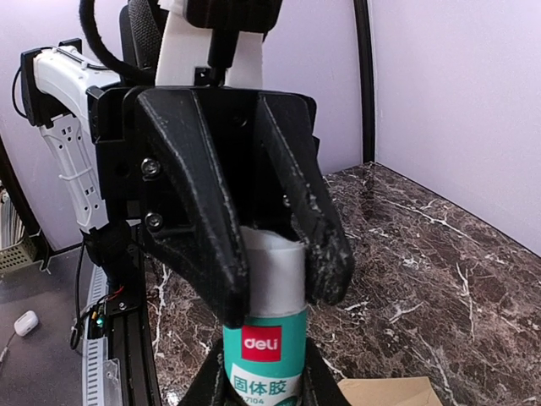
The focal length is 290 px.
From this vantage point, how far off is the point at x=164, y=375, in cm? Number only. 34.6
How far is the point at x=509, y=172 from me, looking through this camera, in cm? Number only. 45.4
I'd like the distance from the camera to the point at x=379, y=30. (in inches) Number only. 26.7
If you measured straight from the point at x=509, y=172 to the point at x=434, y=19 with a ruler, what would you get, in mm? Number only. 383
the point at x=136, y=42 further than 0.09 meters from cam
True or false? true
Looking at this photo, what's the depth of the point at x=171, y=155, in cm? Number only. 7.4
